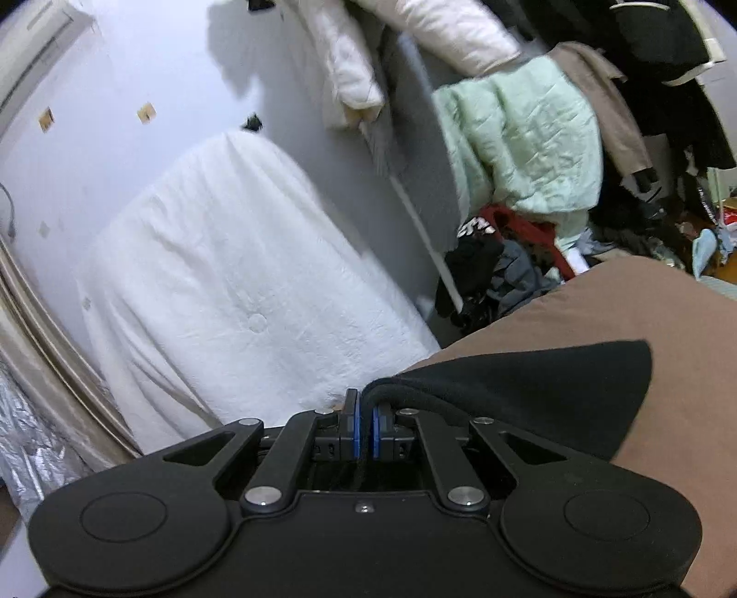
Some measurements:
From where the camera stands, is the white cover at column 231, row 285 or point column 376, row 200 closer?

white cover at column 231, row 285

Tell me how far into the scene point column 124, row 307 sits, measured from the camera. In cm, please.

67

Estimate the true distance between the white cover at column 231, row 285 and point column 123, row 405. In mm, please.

511

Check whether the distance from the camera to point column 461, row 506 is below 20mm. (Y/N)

N.

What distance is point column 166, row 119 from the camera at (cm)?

88

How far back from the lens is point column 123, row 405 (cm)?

78

